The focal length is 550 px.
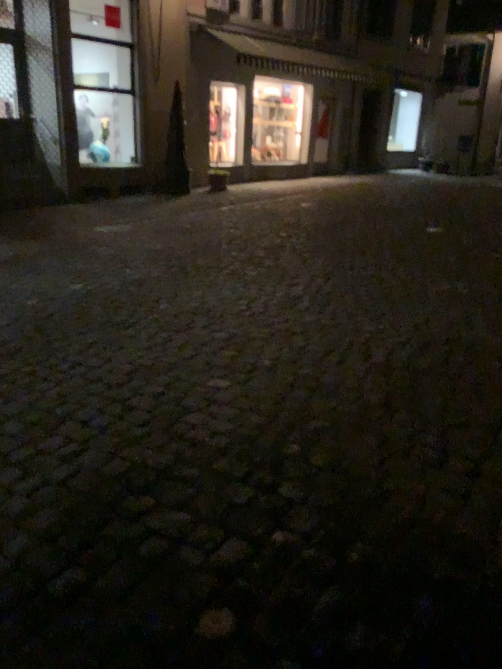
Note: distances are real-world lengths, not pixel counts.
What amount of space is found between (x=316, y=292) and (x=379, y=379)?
1.80 meters

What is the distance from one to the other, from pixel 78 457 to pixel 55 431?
308mm

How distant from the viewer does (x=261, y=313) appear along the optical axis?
4.30 m

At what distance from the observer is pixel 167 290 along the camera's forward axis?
16.3 feet

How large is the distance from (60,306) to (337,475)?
3205 millimetres

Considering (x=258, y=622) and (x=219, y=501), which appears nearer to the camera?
(x=258, y=622)

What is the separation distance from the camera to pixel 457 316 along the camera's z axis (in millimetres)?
4117

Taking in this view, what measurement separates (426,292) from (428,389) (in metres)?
1.97

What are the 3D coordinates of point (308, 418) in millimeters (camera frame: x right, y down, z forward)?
(294, 458, 2752)

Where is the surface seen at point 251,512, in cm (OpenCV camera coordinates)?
(0, 70, 206)

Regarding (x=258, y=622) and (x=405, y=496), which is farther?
(x=405, y=496)

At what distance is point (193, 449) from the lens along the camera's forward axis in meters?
2.50

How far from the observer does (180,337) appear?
3.87 m

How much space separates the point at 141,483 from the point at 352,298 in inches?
114

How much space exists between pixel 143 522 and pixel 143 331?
2.12m

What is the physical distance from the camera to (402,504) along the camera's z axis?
6.74 ft

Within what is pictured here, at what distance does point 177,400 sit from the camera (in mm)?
2977

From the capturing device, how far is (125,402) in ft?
9.73

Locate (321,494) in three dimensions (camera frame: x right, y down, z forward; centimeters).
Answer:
(28, 65, 213)

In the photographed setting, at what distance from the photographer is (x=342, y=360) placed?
3404 millimetres
